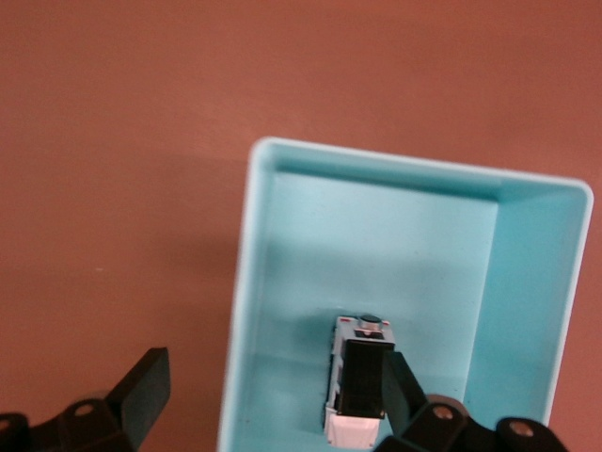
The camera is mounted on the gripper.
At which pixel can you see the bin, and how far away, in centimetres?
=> [242, 312], 26 cm
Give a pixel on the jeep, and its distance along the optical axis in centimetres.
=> [359, 388], 31 cm
